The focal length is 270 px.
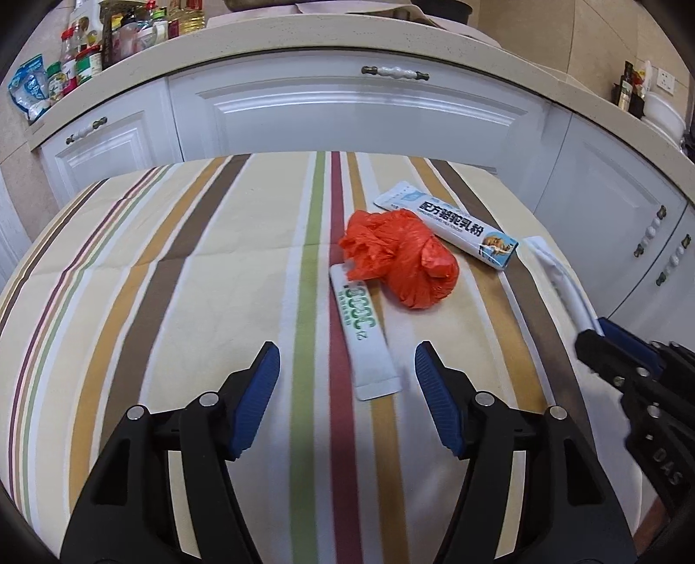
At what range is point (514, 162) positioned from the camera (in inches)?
20.57

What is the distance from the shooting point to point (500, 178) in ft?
1.828

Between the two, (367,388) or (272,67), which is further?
(272,67)

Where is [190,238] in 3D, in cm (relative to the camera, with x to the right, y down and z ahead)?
(-14.2, -3.7, 20.8)

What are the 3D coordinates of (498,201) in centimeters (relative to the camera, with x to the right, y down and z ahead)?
(18.1, -9.6, 28.1)

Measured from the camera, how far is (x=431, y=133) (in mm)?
454

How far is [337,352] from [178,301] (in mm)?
118

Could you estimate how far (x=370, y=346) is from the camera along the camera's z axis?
0.142 metres

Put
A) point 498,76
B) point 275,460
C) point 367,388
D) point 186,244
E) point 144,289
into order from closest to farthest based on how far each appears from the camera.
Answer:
point 275,460
point 367,388
point 144,289
point 186,244
point 498,76

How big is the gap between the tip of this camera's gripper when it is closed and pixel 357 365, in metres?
0.013

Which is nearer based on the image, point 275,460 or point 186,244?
point 275,460

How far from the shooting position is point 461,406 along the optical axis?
0.240ft

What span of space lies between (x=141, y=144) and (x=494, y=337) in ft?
1.922

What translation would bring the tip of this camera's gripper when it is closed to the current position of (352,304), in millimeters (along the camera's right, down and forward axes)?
(2, -21, 27)

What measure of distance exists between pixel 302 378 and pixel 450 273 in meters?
0.098

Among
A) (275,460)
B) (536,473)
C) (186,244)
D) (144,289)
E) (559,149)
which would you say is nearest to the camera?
(536,473)

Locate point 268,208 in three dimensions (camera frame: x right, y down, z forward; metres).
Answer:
(-0.076, -0.068, 0.240)

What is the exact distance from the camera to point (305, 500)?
9.1 cm

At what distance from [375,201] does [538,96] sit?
539 millimetres

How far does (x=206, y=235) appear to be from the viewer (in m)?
0.211

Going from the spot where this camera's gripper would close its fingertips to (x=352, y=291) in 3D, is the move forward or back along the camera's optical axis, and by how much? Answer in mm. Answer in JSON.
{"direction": "forward", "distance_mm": 33}

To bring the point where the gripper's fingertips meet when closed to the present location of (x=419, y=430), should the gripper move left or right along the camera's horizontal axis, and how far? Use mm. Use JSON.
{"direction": "right", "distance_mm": 36}

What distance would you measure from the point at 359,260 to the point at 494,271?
4.71 inches

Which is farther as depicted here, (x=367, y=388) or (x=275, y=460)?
(x=367, y=388)

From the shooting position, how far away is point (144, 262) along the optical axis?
18.7 cm

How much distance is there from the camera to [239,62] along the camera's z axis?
29.3 cm

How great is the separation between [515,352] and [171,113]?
566mm
